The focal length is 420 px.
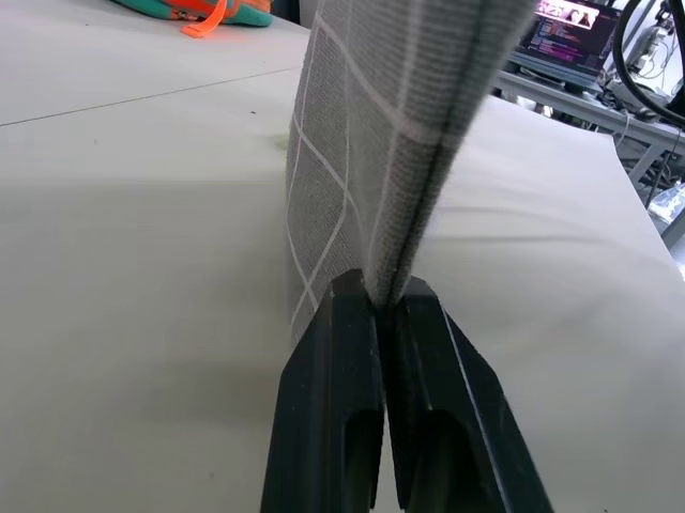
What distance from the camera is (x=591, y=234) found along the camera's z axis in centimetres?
31.2

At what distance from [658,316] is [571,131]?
17.31 inches

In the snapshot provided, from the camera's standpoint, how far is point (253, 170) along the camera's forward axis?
9.91 inches

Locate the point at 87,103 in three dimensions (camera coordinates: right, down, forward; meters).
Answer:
(-0.164, -0.102, 0.271)

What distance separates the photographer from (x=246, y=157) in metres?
0.265

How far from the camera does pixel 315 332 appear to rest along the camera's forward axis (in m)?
0.069

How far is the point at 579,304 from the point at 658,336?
1.70 inches

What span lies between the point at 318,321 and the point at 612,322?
0.211m

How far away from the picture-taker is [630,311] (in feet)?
0.764

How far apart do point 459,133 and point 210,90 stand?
33.6 centimetres

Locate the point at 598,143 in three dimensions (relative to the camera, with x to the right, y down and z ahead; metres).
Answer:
(0.356, -0.159, 0.572)

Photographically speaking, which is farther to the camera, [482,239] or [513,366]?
[482,239]

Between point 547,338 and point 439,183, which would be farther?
point 547,338

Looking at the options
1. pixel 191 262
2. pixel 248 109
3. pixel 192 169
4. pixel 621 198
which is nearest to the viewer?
pixel 191 262

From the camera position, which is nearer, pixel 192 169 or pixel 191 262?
pixel 191 262

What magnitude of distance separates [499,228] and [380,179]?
23.1 centimetres

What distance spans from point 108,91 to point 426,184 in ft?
1.017

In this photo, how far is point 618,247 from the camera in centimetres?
30.5

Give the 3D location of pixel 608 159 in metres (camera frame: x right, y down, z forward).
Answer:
(0.334, -0.124, 0.517)

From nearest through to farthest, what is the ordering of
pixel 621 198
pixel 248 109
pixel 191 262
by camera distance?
pixel 191 262 → pixel 248 109 → pixel 621 198

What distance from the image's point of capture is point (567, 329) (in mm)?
203

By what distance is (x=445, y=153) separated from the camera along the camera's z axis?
61 millimetres

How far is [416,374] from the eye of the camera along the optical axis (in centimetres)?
6.3
